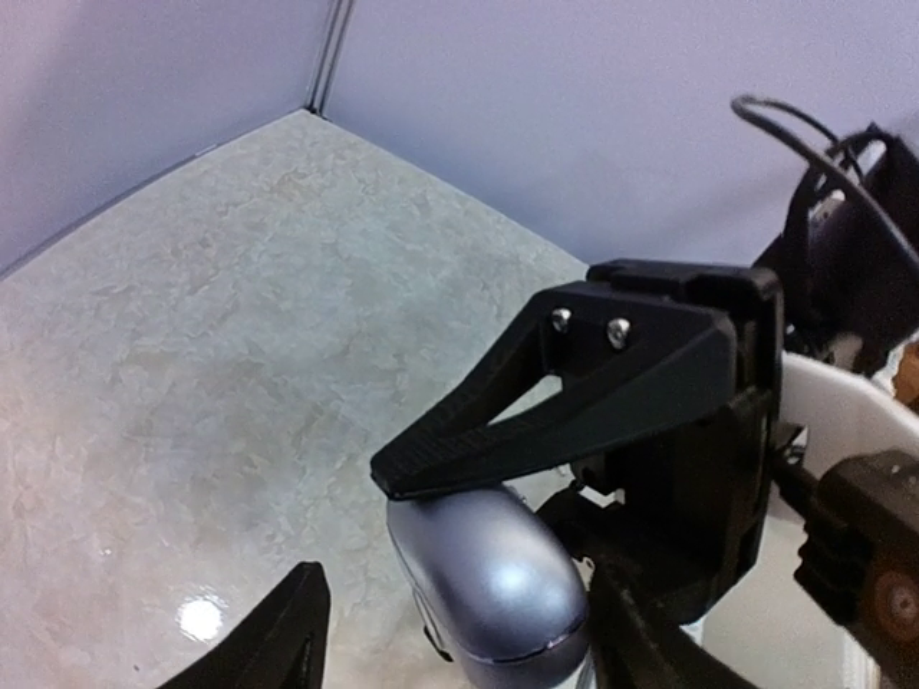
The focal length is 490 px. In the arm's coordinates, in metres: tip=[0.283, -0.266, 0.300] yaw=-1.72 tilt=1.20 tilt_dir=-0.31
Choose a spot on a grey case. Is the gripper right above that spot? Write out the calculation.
Grey case: pixel (488, 574)
Spot straight below the gripper: (457, 591)
Gap right in the picture ≈ 0.000 m
Gap up in the picture ≈ 0.001 m
Picture right, in the arm's axes = (cos(yaw), sin(yaw)) = (cos(-1.72), sin(-1.72)) = (-0.149, -0.989)
Picture up, in the arm's axes = (-sin(yaw), cos(yaw)) = (0.989, -0.149)
Move = gap right × picture right + gap up × picture up = 0.000 × (-0.149, -0.989) + 0.001 × (0.989, -0.149) = (0.001, 0.000) m
Goal = tip + move = (0.283, -0.266) + (0.001, 0.000) = (0.284, -0.266) m
Distance to move = √(0.001² + 0.000²) = 0.001 m
Lined up (within 0.02 m)? 0.001 < 0.02, so yes
